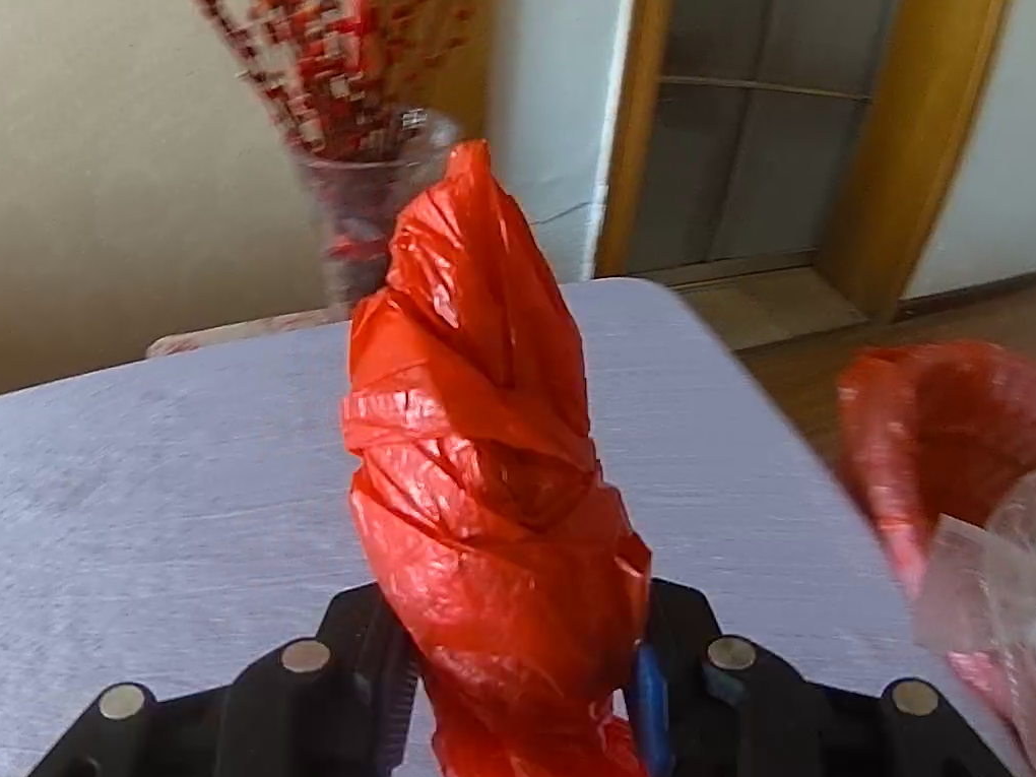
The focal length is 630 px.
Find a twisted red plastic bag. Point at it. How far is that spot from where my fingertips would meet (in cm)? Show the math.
Where the fingertips would meet: pixel (517, 550), depth ≈ 13.1 cm
Twisted red plastic bag: pixel (494, 476), depth ≈ 8.2 cm
Ahead = object depth - fingertip depth = 8.2 - 13.1 = -4.9 cm
Right of the fingertips ≈ -0.3 cm
Down from the fingertips ≈ -2.3 cm
Distance = √(ahead² + right² + down²) = √((-4.9)² + (-0.3)² + (-2.3)²) = 5.4 cm
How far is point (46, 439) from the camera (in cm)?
25.5
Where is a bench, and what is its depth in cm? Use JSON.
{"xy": [16, 537], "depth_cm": 21.1}
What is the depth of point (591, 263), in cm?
104.7
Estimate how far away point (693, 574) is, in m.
0.237
